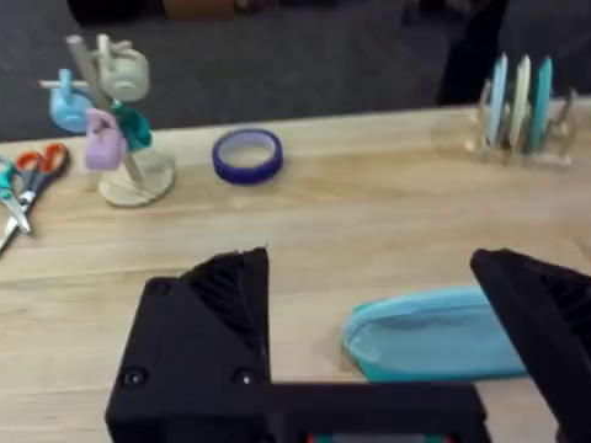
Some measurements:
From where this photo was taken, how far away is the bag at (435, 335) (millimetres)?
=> approx. 382 millimeters
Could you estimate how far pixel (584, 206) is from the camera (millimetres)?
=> approx. 555 millimeters
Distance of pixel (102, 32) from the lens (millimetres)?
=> approx. 2858 millimeters
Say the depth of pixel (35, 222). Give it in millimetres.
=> approx. 565 millimeters
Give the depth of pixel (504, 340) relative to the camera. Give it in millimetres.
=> approx. 383 millimeters
